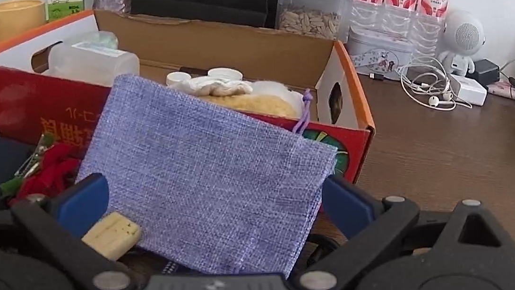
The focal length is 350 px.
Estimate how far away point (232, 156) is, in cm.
18.1
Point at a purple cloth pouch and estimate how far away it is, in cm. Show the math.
Pixel: (212, 180)
Edge pixels: (172, 262), (229, 109)
Size in pixels = sqrt((229 - 172)**2 + (262 - 109)**2) = 163 px
Actual size ~ 8.8 cm
Depth = focal length * actual size / size in pixels = 350 * 8.8 / 163 = 18.9 cm
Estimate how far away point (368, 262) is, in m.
0.061
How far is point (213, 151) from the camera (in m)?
0.183
